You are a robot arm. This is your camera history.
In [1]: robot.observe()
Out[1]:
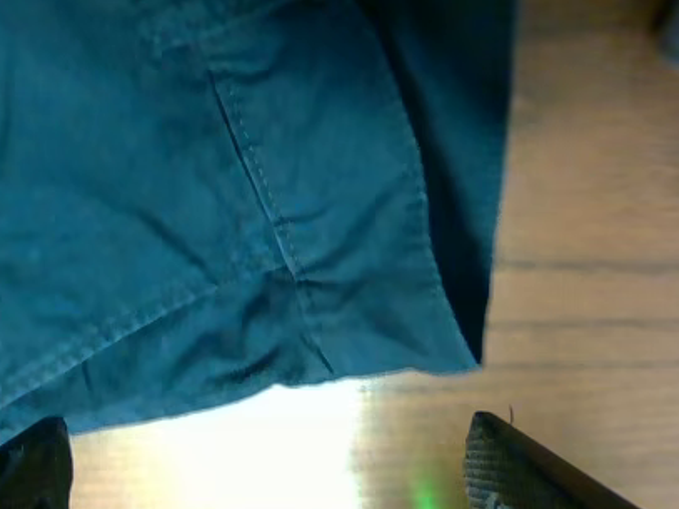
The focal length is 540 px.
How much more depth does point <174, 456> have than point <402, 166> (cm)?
Approximately 5.5 centimetres.
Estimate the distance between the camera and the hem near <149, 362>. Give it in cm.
Approximately 17.7 centimetres.
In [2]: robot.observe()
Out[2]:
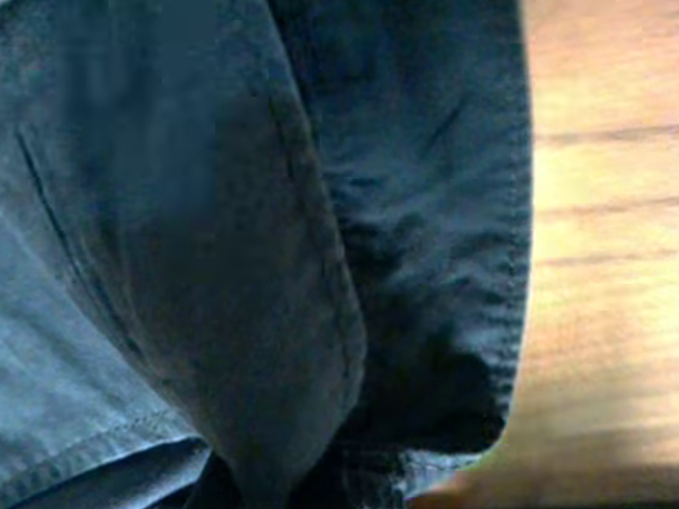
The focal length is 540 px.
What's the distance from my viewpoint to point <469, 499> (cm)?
Approximately 22.7 centimetres.
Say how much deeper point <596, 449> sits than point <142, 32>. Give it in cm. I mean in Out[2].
Approximately 8.8 centimetres.
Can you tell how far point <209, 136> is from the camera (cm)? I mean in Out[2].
Approximately 13.4 centimetres.
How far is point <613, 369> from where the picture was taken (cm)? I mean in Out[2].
Approximately 19.3 centimetres.
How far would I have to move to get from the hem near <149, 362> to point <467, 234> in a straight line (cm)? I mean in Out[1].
Approximately 11.1 centimetres.
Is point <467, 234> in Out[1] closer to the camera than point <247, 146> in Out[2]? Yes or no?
No.
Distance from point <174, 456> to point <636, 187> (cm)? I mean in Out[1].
Approximately 18.2 centimetres.
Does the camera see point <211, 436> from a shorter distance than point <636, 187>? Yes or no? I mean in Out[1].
No.
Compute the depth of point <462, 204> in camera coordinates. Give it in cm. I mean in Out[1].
Approximately 16.1 centimetres.
